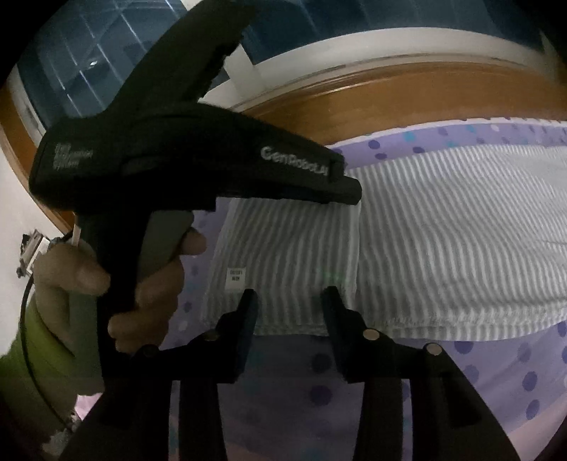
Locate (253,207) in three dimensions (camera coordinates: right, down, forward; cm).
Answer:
(-2.9, -2.7, 19.3)

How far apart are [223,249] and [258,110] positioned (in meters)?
0.148

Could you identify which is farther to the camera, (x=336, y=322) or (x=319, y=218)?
(x=319, y=218)

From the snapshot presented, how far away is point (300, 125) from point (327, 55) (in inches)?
5.40

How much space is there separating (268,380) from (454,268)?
128 mm

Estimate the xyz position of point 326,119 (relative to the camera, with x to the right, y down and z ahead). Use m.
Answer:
(0.042, -0.122, 0.199)

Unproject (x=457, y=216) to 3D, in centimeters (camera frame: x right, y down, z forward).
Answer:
(11.5, -1.4, 11.2)

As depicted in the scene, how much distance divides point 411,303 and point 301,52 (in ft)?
1.035

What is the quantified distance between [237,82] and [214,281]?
280 millimetres

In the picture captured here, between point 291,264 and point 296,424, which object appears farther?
point 291,264

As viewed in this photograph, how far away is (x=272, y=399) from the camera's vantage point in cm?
10.2

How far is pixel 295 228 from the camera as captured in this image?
16.0 centimetres

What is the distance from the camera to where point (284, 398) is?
0.329 feet

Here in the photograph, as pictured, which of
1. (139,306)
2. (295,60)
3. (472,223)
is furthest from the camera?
(295,60)

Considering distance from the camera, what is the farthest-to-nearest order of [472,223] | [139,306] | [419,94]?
[419,94] → [472,223] → [139,306]

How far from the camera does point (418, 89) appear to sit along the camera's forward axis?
0.502 feet

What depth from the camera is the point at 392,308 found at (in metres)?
0.104

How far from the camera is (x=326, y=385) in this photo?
0.097 metres

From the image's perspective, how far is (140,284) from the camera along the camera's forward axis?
0.075 meters

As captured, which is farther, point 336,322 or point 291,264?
point 291,264

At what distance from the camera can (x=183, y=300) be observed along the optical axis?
18.1cm

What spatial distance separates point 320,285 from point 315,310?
0.050ft

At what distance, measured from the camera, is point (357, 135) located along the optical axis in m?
0.208
